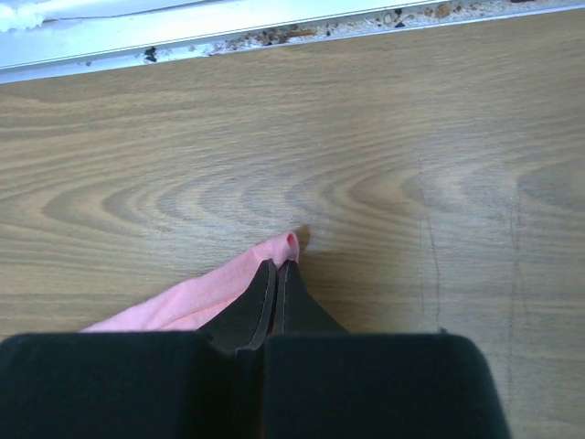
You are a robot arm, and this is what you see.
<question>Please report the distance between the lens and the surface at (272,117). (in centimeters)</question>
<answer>15.1</answer>
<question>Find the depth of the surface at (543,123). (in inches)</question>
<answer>5.1</answer>
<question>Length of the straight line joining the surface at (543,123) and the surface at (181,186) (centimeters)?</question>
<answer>14.7</answer>
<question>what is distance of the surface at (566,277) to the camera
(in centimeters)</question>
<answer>13.1</answer>
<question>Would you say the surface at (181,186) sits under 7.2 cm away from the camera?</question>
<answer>Nope</answer>
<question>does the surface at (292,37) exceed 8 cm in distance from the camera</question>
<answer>Yep</answer>
